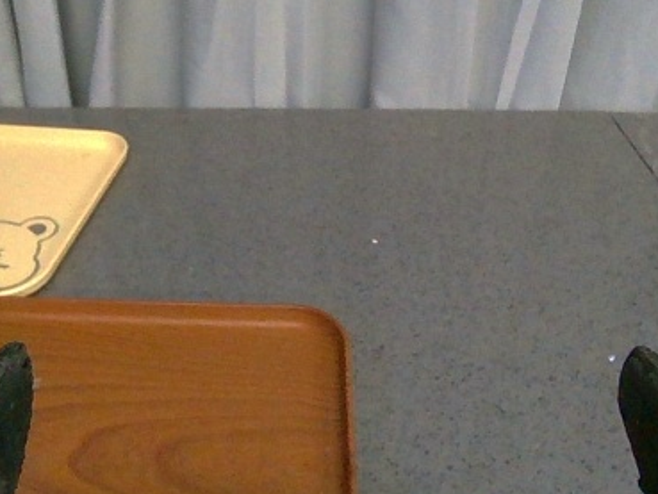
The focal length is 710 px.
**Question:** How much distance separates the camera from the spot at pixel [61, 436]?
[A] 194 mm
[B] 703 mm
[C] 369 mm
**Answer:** C

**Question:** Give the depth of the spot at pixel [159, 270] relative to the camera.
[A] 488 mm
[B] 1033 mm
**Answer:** A

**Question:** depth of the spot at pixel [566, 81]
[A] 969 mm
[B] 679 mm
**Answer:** B

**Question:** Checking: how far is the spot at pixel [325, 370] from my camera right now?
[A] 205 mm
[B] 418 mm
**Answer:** B

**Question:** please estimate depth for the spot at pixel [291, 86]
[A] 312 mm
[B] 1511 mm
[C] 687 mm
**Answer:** C

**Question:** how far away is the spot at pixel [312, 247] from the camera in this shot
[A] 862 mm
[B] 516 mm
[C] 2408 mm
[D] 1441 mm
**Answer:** B

